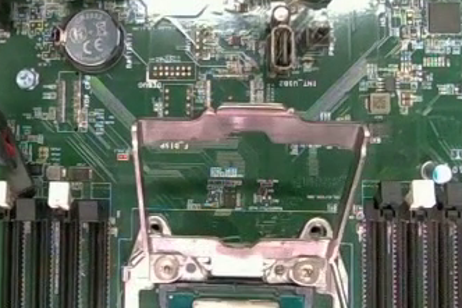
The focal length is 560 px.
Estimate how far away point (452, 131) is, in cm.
18.8
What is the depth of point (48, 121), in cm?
19.7
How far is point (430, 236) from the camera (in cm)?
18.1
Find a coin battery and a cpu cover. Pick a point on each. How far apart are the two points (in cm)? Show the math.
Coin battery: pixel (95, 38), depth: about 19.2 cm
Cpu cover: pixel (284, 121), depth: about 14.0 cm
Difference in the image plane: about 6.2 cm
Depth difference = 19.2 - 14.0 = 5.2 cm
Straight-line distance = sqrt(difference in the image plane^2 + depth difference^2) = sqrt(6.2^2 + 5.2^2) = 8.1 cm
